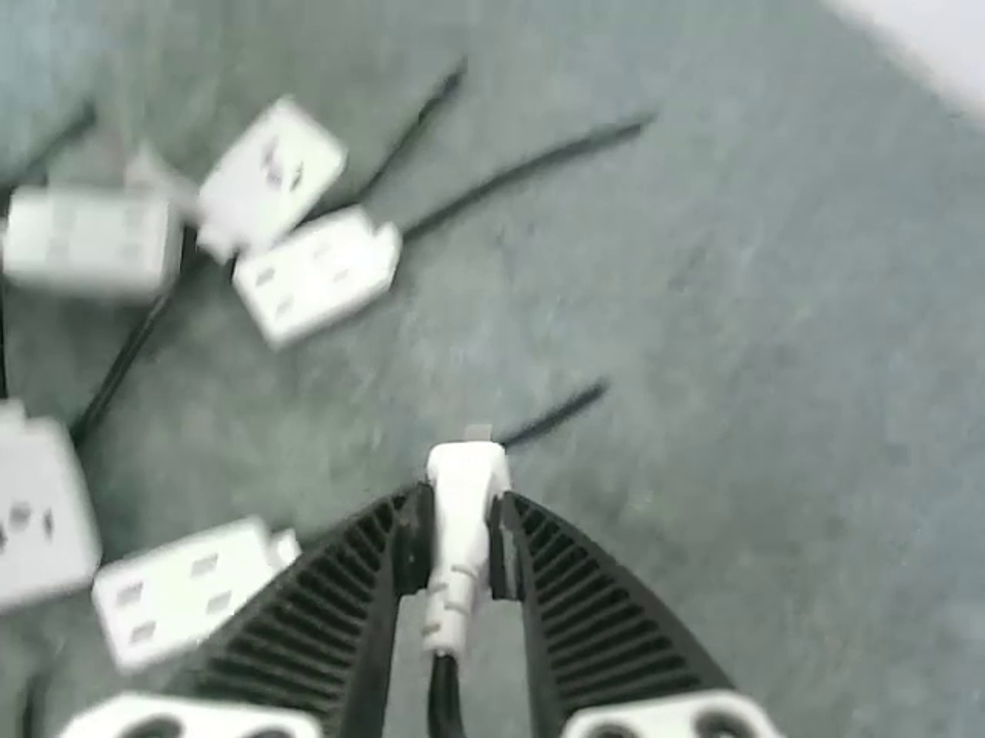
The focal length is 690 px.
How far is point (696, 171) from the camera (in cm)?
31.0
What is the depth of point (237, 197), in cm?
23.6
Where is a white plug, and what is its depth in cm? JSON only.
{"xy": [470, 469], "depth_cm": 13.2}
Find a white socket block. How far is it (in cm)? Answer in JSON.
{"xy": [80, 242], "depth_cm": 22.4}
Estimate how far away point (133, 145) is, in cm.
25.1
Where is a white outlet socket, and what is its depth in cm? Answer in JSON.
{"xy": [162, 598], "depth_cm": 20.6}
